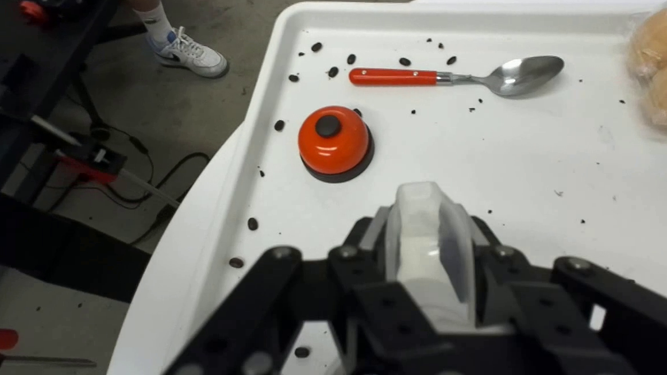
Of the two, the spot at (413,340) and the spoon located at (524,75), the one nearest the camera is the spot at (413,340).
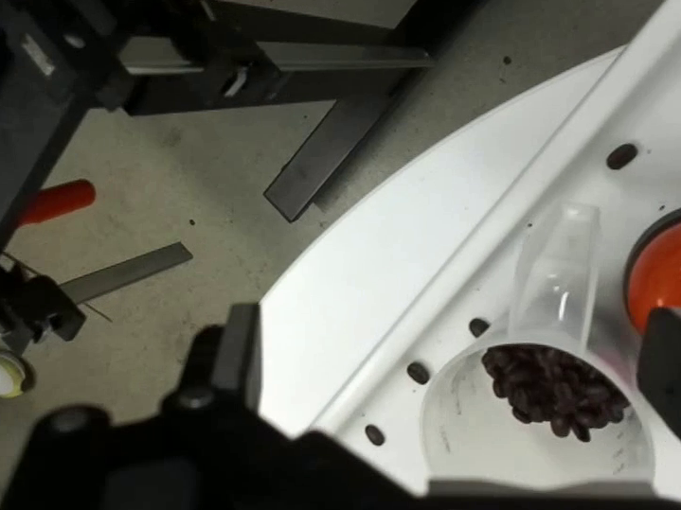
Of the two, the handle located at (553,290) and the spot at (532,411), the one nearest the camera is the handle located at (553,290).
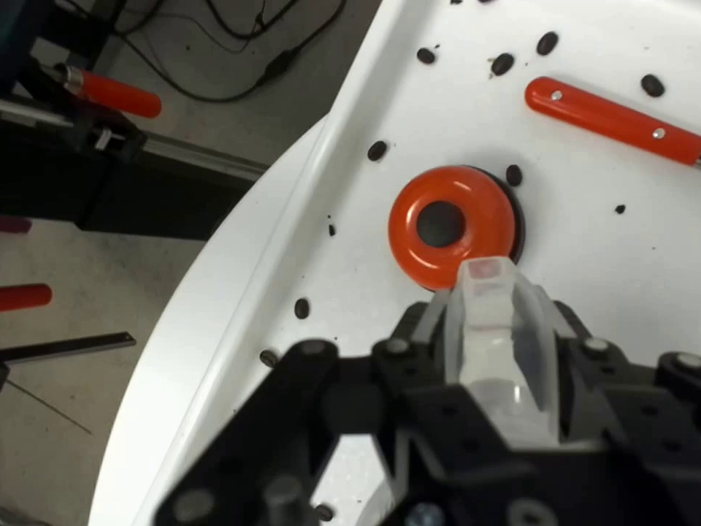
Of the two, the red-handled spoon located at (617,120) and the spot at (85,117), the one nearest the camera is the red-handled spoon located at (617,120).
